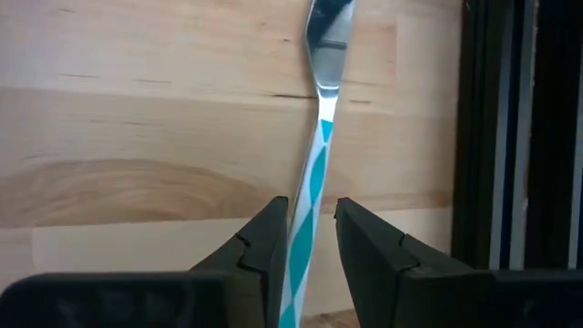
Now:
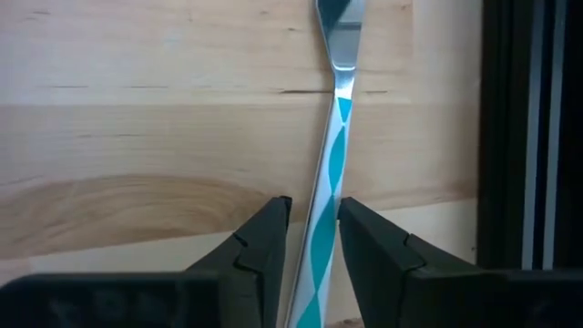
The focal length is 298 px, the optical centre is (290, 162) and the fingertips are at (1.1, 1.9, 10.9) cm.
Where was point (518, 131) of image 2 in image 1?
[488, 148]
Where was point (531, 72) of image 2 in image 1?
[499, 102]
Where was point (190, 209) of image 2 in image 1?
[185, 195]
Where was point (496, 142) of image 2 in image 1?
[470, 156]
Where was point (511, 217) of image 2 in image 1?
[481, 224]
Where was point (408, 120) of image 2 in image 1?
[389, 130]
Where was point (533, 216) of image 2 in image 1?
[500, 224]
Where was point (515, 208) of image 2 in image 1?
[484, 216]
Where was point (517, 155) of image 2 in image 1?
[487, 169]
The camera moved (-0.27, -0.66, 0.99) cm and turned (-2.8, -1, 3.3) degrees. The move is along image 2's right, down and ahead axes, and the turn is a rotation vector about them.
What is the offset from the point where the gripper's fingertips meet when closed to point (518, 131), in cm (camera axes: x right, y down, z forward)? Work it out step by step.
In image 1: (488, 148)
Lens distortion: small
With the camera's turn undone = (488, 148) rotated by (2.8, 1, -3.3) degrees = (495, 121)
Disparity in x = 495 − 518 = -23 px
Pixels from centre = 495 − 290 = 205 px
Depth = (focal length × move right − pixels from centre × move ahead) ÷ disparity = (298 × (-0.27) − 205 × 0.99) ÷ (-23) = (-80.46 − 202.95) ÷ (-23) = -283.41 ÷ (-23) = 12.3 cm
Right of the camera ≈ 9.6 cm
Down from the camera ≈ -1.3 cm
From the fingertips = (right, down, depth) − fingertips = (9.6, -1.3, 12.3) − (1.1, 1.9, 10.9) = (8.5, -3.2, 1.4) cm
Between the fingers? no
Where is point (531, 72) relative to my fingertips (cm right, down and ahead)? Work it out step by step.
In image 1: (499, 102)
Lens distortion: small
With the camera's turn undone = (499, 102) rotated by (2.8, 1, -3.3) degrees = (505, 73)
Disparity in x = 505 − 531 = -26 px
Pixels from centre = 505 − 290 = 215 px
Depth = (focal length × move right − pixels from centre × move ahead) ÷ disparity = (298 × (-0.27) − 215 × 0.99) ÷ (-26) = (-80.46 − 212.85) ÷ (-26) = -293.31 ÷ (-26) = 11.3 cm
Right of the camera ≈ 9.3 cm
Down from the camera ≈ -3.5 cm
From the fingertips = (right, down, depth) − fingertips = (9.3, -3.5, 11.3) − (1.1, 1.9, 10.9) = (8.2, -5.4, 0.4) cm
Between the fingers? no
